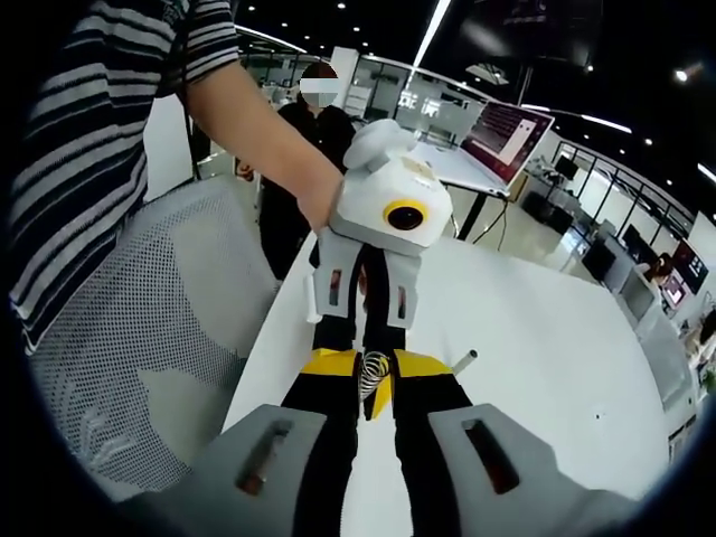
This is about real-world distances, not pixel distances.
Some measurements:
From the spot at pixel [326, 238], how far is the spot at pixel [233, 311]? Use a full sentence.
The straight-line distance between the spot at pixel [326, 238] and the spot at pixel [233, 311] is 6.9 inches.
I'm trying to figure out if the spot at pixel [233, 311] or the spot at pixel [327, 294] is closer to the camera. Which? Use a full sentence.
Measured from the camera, the closer of the spot at pixel [233, 311] and the spot at pixel [327, 294] is the spot at pixel [327, 294].
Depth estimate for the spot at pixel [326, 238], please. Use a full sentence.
The spot at pixel [326, 238] sits 6.5 inches from the camera.
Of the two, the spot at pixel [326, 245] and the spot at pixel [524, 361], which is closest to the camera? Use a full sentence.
Between the spot at pixel [326, 245] and the spot at pixel [524, 361], the one closer to the camera is the spot at pixel [326, 245].
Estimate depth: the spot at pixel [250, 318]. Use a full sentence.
The camera's distance to the spot at pixel [250, 318] comes out to 10.8 inches.
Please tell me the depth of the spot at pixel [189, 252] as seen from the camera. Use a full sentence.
Measured from the camera, the spot at pixel [189, 252] is 7.4 inches away.
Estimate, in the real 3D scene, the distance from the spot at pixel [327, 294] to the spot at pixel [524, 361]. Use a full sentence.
The vector from the spot at pixel [327, 294] to the spot at pixel [524, 361] has a length of 15.4 inches.
